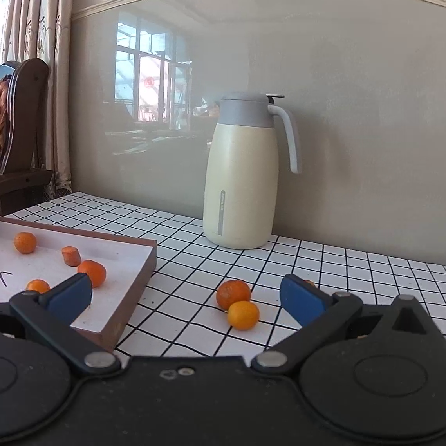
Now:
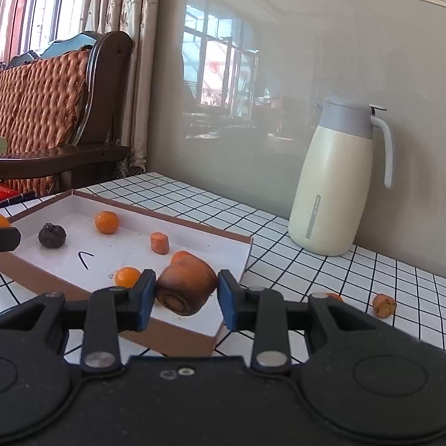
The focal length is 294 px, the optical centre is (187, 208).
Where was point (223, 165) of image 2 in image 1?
[140, 176]
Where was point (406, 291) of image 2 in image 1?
[333, 273]
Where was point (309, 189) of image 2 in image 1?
[214, 186]
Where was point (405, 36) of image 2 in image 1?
[305, 22]
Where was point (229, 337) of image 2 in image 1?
[131, 335]
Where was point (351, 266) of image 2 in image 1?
[270, 256]
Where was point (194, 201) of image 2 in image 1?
[113, 214]
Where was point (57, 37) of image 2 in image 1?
out of view
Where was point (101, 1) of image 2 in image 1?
[19, 30]
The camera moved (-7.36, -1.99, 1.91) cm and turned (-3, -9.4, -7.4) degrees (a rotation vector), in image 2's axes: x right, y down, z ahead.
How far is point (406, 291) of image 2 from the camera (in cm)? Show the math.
In image 1: (333, 273)
Lens distortion: too large to triangulate
Depth ~ 37.5 cm
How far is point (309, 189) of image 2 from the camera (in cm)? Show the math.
In image 1: (214, 186)
Lens distortion: too large to triangulate
Depth ~ 46.8 cm
